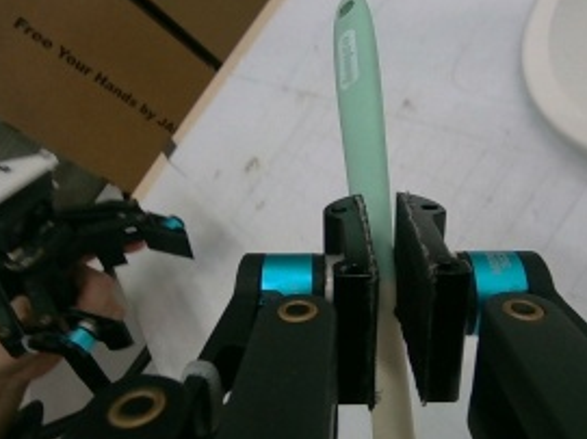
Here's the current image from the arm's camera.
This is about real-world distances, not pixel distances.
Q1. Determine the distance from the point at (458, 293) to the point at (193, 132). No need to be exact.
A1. The distance is about 20 inches.

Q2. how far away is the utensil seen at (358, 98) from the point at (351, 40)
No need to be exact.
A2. Straight line: 1 inch.

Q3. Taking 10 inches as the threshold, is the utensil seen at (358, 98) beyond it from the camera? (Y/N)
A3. N

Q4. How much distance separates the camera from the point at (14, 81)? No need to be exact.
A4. Roughly 69 inches from the viewpoint.

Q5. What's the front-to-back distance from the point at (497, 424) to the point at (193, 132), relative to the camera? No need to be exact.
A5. Something like 19 inches.

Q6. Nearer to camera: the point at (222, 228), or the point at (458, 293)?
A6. I'd say the point at (458, 293).

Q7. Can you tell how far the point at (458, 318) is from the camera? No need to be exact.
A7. About 3 inches.

